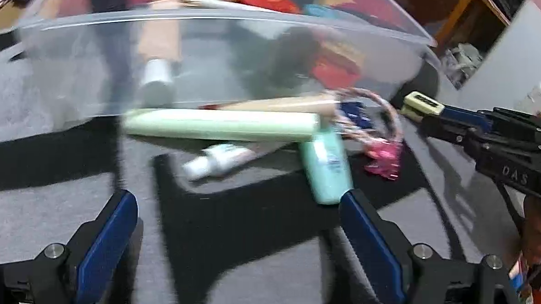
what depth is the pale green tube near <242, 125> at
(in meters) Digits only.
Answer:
0.145
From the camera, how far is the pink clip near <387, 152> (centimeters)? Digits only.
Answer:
16.9
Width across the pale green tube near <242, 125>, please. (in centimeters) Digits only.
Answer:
1.6
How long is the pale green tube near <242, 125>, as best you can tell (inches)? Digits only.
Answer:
4.4
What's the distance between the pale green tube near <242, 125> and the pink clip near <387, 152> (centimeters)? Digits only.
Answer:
10.2
